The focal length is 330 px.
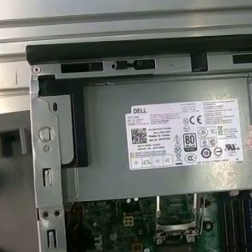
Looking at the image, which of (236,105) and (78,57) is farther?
(236,105)

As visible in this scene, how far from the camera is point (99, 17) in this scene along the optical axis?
392 mm

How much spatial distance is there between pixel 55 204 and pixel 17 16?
264 millimetres

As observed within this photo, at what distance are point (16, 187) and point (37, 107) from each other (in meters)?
0.184

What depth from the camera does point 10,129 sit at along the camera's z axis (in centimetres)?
32.2

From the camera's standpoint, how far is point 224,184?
0.231 m

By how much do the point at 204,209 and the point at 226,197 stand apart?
2.7 cm

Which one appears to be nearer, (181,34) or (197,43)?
(197,43)

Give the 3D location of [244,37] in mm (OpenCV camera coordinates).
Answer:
(76, -57, 228)

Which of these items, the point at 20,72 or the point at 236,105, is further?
the point at 20,72

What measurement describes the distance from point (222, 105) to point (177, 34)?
0.195 metres

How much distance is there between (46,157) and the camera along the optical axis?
20.0 cm

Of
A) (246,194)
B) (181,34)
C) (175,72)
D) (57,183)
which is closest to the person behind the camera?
(57,183)

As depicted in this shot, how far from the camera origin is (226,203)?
1.218 feet

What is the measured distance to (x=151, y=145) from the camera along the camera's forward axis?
225mm

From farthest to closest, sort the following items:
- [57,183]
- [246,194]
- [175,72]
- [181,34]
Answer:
[181,34] > [246,194] > [175,72] > [57,183]

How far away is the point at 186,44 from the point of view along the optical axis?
0.221 meters

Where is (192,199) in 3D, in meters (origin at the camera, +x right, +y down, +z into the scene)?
(0.071, 0.080, 0.371)

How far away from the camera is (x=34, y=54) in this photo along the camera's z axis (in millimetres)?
203

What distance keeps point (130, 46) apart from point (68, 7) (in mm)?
206

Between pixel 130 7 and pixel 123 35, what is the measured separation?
3.4 cm

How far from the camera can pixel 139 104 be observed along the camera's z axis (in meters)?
0.225

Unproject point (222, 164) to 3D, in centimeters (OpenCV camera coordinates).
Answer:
(6.4, 2.6, 23.1)
